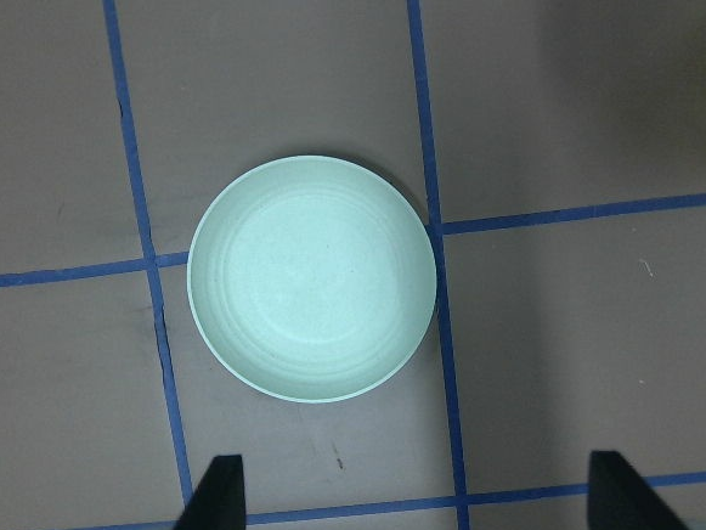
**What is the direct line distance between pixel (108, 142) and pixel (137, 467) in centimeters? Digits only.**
29

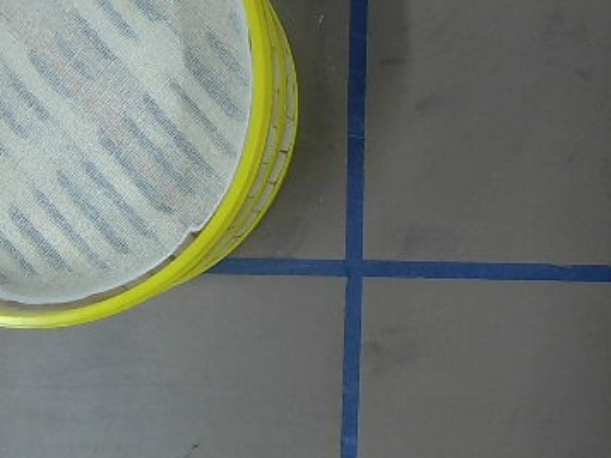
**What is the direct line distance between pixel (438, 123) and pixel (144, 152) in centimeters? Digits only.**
17

